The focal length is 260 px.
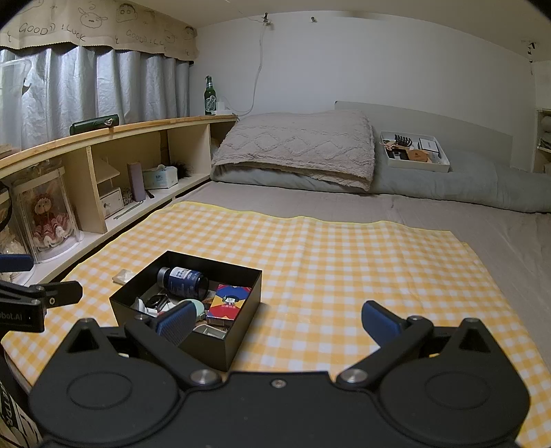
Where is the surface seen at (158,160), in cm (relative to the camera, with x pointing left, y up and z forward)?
(62.6, 39.8, 115.5)

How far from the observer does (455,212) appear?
2.937ft

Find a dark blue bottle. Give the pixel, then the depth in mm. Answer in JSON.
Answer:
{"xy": [184, 281], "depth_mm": 430}

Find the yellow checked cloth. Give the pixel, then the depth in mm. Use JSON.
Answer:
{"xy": [344, 248], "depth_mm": 658}

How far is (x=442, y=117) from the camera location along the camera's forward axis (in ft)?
3.666

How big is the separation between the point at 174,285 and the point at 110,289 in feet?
0.530

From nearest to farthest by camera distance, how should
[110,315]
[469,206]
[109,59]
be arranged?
[110,315], [109,59], [469,206]

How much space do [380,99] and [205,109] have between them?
1.043 meters

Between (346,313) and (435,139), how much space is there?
119.7 centimetres

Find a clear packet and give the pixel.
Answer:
(123, 276)

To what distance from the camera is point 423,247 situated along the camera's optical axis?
0.641m

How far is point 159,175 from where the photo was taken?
0.970 metres

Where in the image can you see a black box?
(241, 338)

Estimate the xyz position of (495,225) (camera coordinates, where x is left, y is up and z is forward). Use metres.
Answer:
(-0.881, 0.058, 0.782)

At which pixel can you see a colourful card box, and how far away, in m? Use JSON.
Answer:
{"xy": [229, 305], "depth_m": 0.411}

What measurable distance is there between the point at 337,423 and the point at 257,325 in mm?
394

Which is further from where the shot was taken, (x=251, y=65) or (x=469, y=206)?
(x=251, y=65)

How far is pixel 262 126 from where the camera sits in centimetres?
110.9

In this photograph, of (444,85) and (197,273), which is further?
(444,85)

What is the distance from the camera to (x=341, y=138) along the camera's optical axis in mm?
1021

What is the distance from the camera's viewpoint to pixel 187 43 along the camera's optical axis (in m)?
1.162

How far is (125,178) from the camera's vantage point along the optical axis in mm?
901
